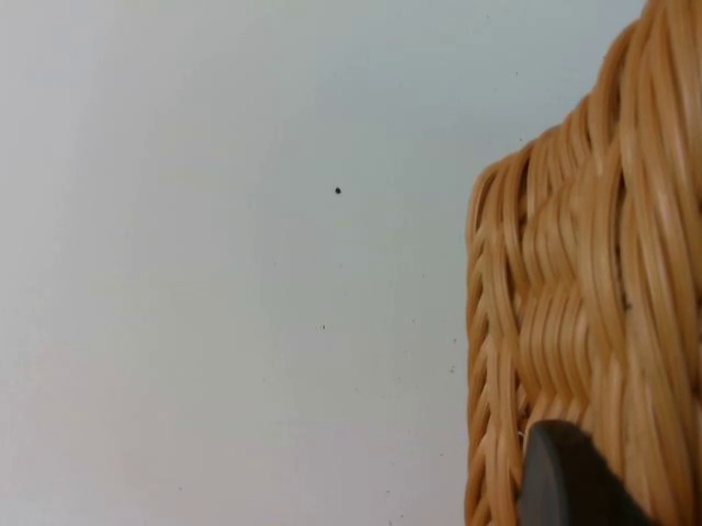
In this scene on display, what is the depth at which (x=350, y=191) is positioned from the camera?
0.860 ft

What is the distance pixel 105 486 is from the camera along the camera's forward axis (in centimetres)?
21.9

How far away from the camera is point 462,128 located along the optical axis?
0.282 m

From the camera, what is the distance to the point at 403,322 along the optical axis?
261 millimetres

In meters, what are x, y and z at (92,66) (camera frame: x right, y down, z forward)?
(-0.092, -0.073, 0.238)

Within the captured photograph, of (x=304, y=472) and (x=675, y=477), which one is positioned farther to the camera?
(x=304, y=472)

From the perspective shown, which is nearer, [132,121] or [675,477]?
[675,477]

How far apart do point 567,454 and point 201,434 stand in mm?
156

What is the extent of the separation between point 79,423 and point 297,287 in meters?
0.086

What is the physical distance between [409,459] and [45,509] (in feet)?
0.408

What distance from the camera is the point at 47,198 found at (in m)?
0.226

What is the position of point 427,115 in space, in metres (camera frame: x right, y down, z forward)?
(0.030, -0.066, 0.278)

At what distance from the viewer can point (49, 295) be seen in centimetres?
22.2

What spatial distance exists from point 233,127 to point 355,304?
0.080 metres

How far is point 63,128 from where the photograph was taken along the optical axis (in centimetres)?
23.1

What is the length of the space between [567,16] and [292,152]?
15.5 centimetres

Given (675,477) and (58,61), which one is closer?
(675,477)

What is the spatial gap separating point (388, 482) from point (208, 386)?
0.075 m

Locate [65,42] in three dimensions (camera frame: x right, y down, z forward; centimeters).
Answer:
(-10.1, -8.1, 23.6)

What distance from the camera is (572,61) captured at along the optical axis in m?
0.312

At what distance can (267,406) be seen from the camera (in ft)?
0.784
